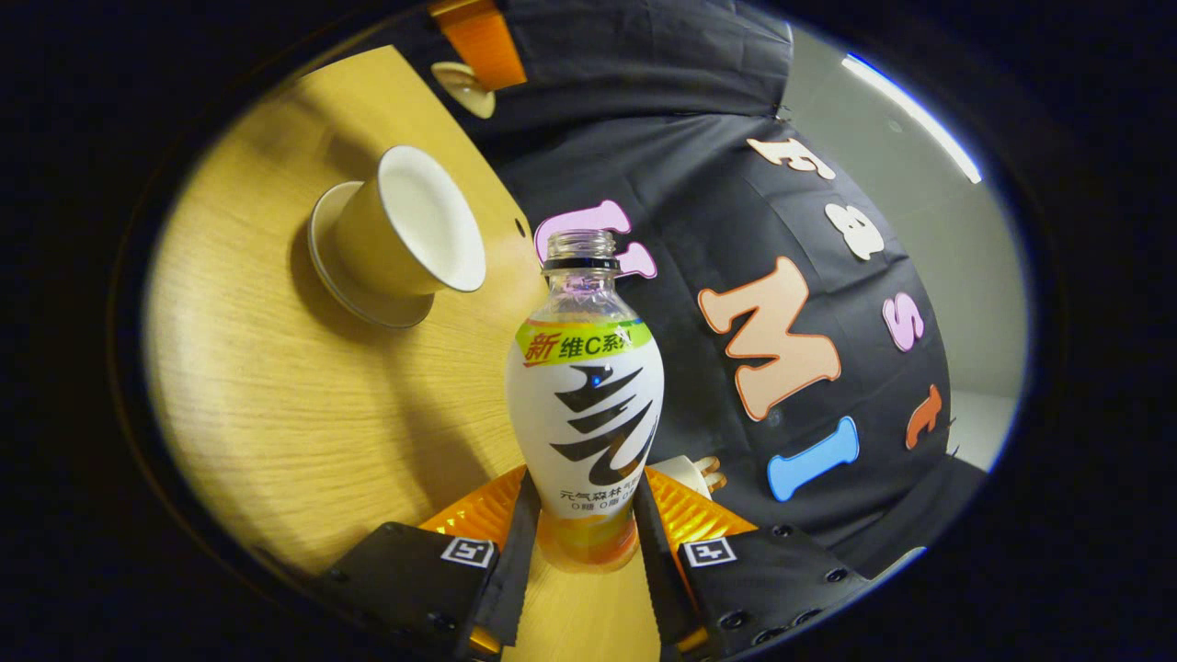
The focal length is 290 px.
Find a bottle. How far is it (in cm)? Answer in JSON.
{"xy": [582, 357], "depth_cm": 8.6}
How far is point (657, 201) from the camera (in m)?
0.715
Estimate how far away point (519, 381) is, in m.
0.092
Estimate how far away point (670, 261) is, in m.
0.725
